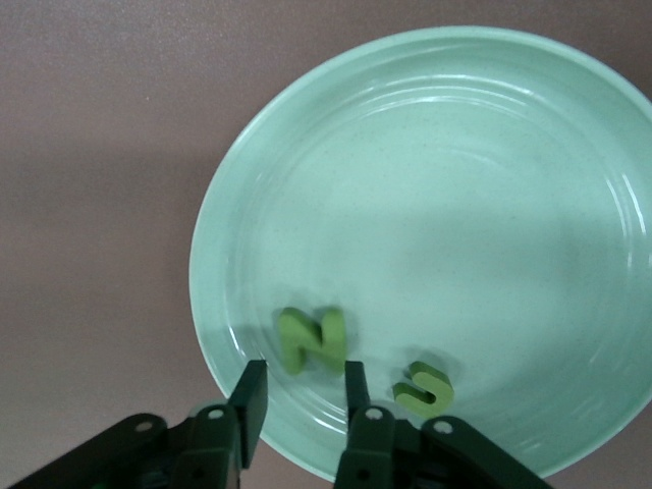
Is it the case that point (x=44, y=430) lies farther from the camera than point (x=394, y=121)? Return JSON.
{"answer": true}
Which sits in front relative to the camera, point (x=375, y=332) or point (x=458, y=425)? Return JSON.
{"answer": "point (x=458, y=425)"}
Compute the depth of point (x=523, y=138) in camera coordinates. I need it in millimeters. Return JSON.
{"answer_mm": 155}
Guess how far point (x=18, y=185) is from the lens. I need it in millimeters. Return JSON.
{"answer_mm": 176}
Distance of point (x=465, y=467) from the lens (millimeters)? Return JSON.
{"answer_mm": 94}
